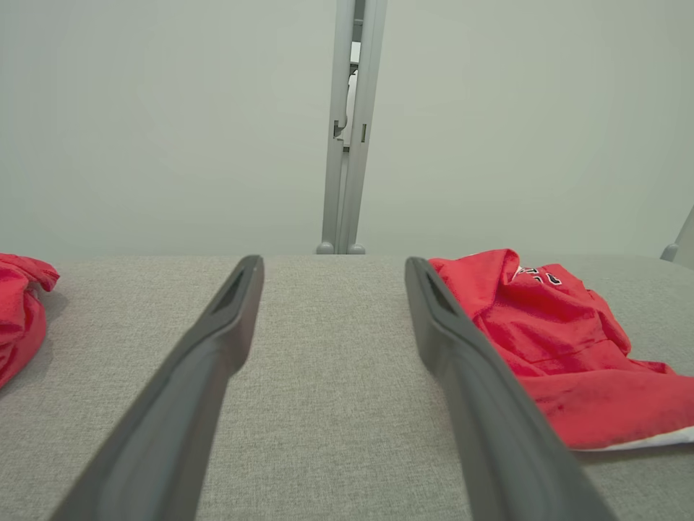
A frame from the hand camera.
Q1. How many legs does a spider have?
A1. Eight legs

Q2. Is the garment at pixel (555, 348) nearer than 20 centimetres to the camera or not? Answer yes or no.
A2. no

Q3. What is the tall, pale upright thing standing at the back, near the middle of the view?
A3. It is a metal post or frame with a narrow gap running down it.

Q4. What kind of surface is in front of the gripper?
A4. A flat, grey, fabric-like surface

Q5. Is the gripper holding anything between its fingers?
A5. No, nothing

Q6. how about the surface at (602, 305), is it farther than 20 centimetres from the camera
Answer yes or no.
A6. yes

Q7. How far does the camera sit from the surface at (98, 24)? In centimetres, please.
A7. 52.0

